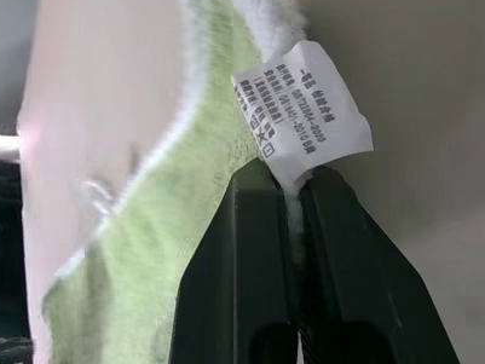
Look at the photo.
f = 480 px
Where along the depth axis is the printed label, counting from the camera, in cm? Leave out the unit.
8.3
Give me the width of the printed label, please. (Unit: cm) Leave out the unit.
1.8
